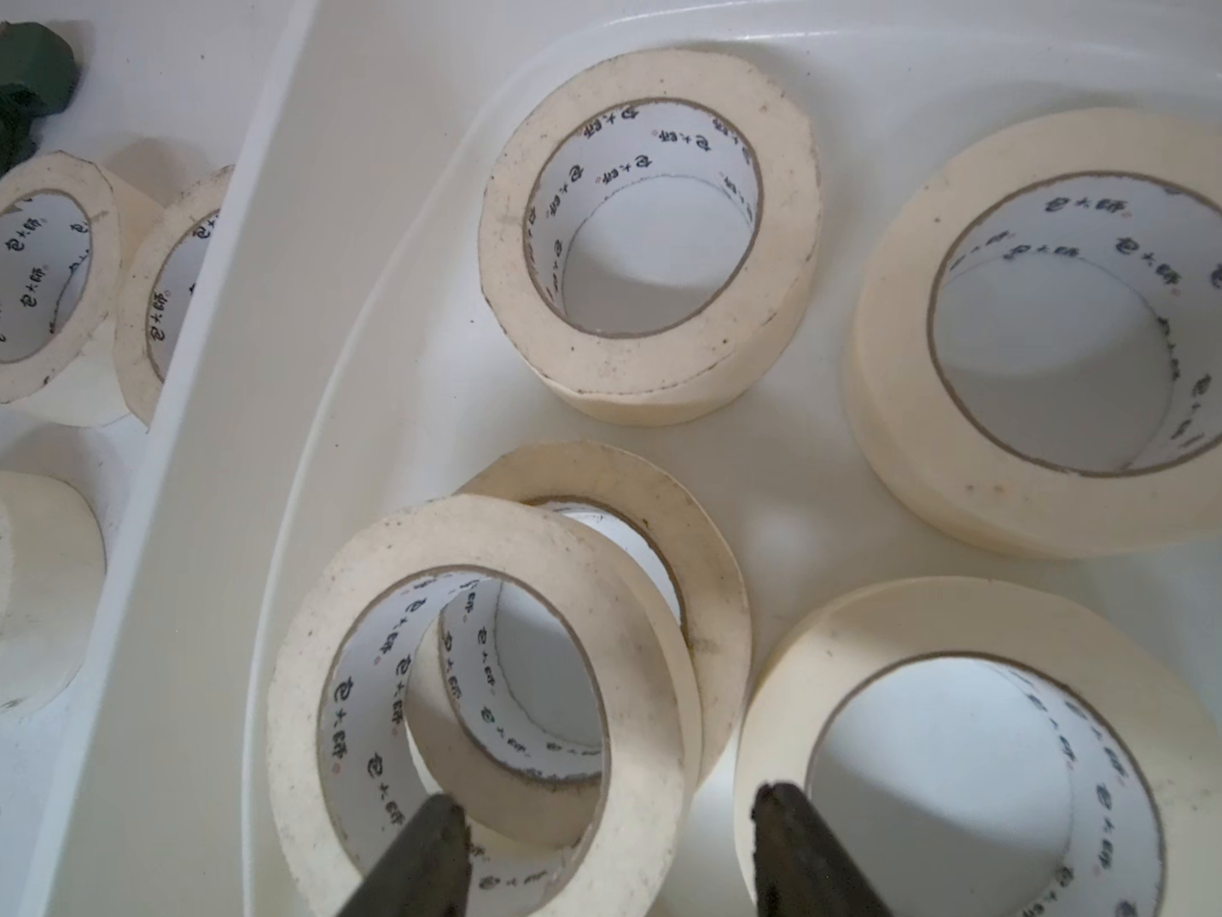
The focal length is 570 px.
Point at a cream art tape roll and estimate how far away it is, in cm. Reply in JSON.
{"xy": [659, 112], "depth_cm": 20.5}
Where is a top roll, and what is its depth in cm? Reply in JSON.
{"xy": [1137, 204], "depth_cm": 16.7}
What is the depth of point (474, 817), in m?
0.170
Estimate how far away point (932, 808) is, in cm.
17.8
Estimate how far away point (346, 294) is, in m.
0.200
